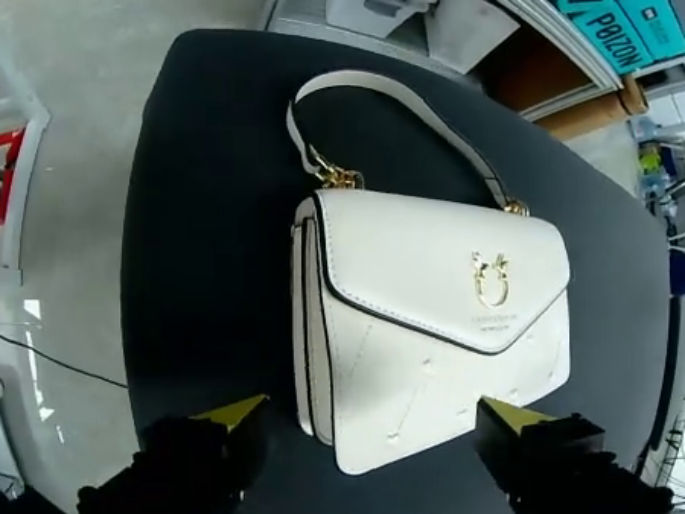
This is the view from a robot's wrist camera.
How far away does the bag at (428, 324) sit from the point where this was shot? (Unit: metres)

0.13

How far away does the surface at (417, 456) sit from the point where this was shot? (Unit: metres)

0.20

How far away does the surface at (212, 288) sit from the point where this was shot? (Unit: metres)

0.16

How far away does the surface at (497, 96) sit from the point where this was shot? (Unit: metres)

1.12

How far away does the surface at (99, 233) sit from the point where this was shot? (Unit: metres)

0.65

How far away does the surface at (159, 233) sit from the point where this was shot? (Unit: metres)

0.15

